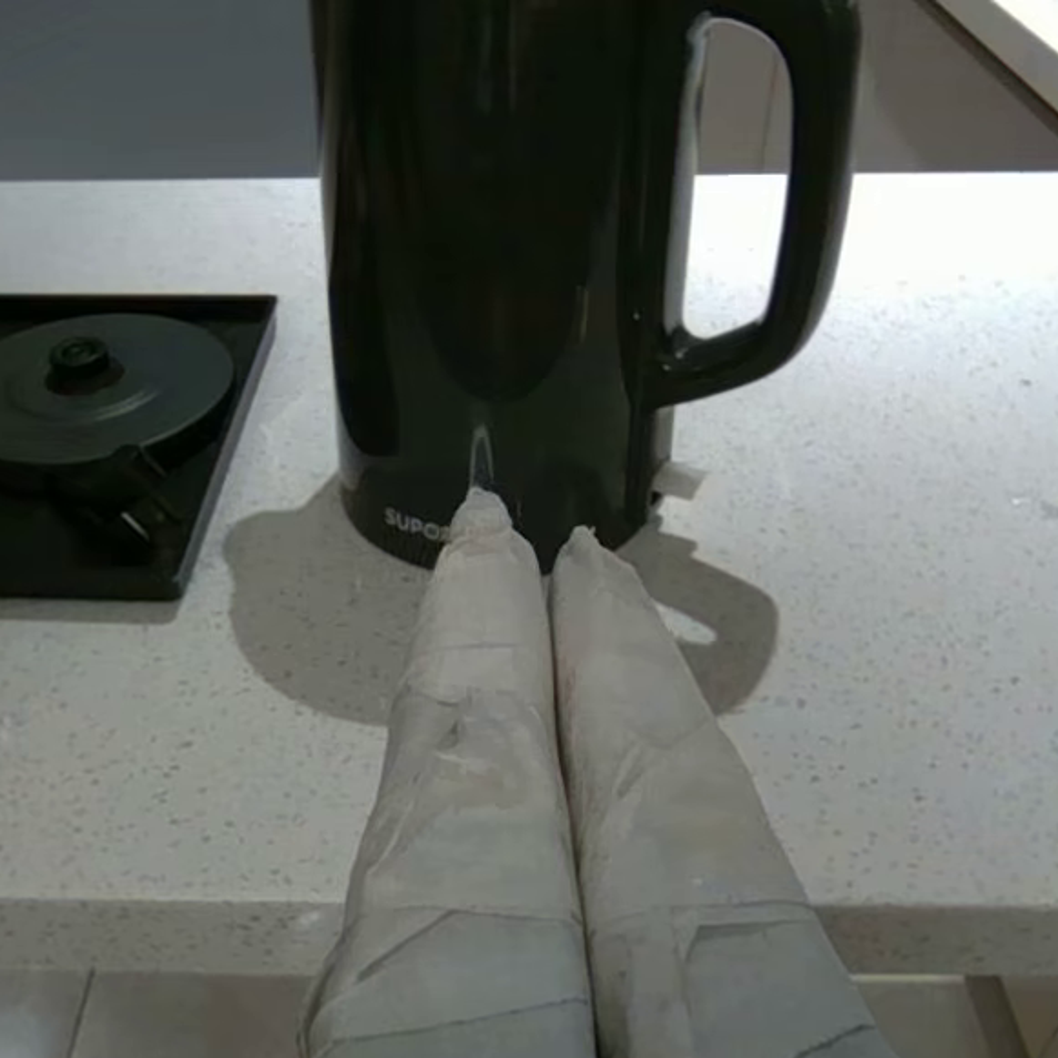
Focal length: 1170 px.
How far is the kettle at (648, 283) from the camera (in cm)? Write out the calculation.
Real size ≈ 17.4 cm
Opposite edges: (326, 283), (833, 283)
Size in pixels = 833 − 326 = 507 px
Depth = focal length × real size / size in pixels = 1170 × 17.4 / 507 = 40.2 cm
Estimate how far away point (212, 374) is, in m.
0.550
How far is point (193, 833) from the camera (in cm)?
37.3
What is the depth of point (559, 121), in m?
0.353
